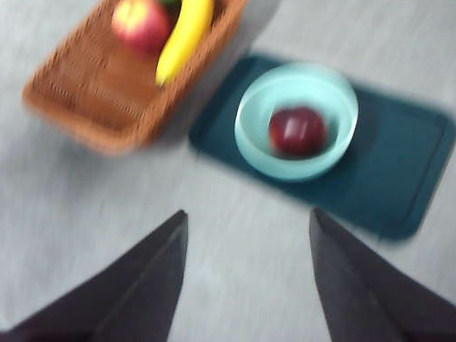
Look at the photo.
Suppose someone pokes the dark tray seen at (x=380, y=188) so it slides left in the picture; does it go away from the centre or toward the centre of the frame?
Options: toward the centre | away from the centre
toward the centre
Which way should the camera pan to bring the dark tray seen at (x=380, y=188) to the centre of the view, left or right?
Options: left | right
right
